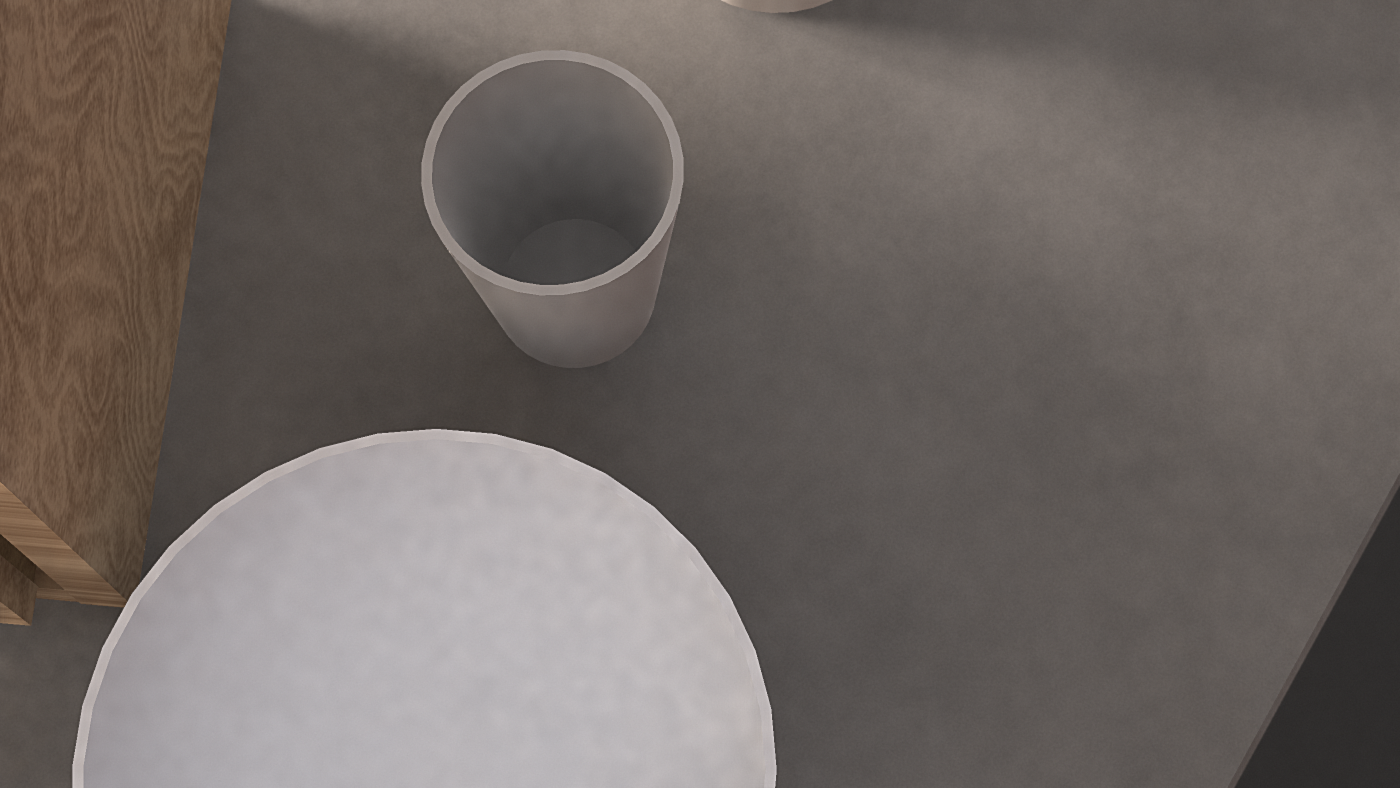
1. Let me know the depth of the cup at [557, 200]. Report lengths in mm. Roughly is fine. Answer in a sentence.
The depth is 811 mm.
2. Pixel [111, 140] is how far from the camera, in mm? Roughly is fine. Tell me briefly.
723 mm or so.
3. What's the depth to pixel [553, 595], in mm? Roughly is fine. Answer in a sentence.
That's 775 mm.
4. I'm wondering how far pixel [401, 560] is from the cup at [557, 200]. Report lengths in mm. Roughly is fine. Tell me briefly.
~124 mm
5. Estimate how far from the lens pixel [110, 391] is. Report lengths in mm. Roughly is fine. Tell me briefly.
Roughly 744 mm from the viewpoint.
